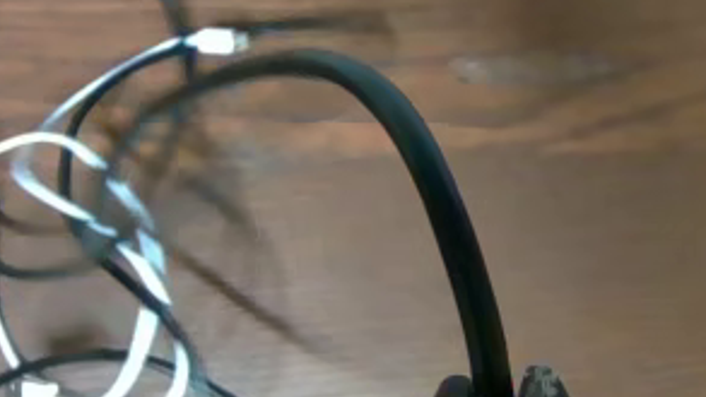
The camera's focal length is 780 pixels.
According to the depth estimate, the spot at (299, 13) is 39.3 centimetres from the camera.
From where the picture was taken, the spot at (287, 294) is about 37.7 centimetres away.
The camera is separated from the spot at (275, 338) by 37.5 centimetres.
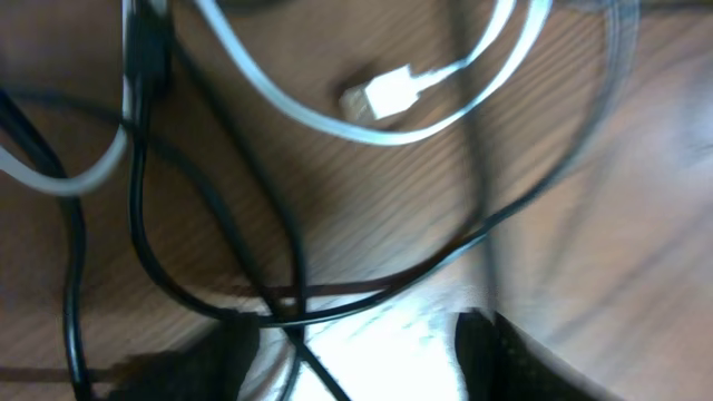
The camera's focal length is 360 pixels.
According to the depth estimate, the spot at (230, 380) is 7.9 centimetres from the camera.
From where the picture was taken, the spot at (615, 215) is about 18.8 centimetres away.
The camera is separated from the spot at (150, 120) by 13.9 centimetres.
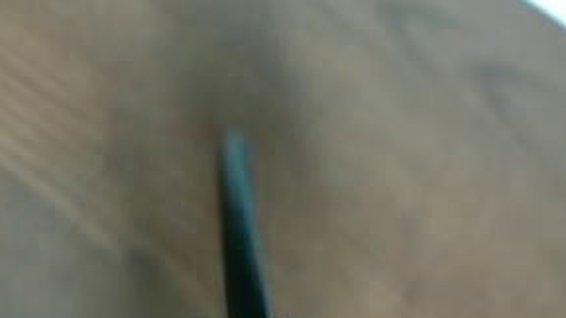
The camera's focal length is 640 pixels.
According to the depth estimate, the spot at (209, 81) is 39.0 centimetres from the camera.
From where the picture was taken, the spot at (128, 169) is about 35.1 centimetres away.
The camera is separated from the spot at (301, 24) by 43.2 centimetres.
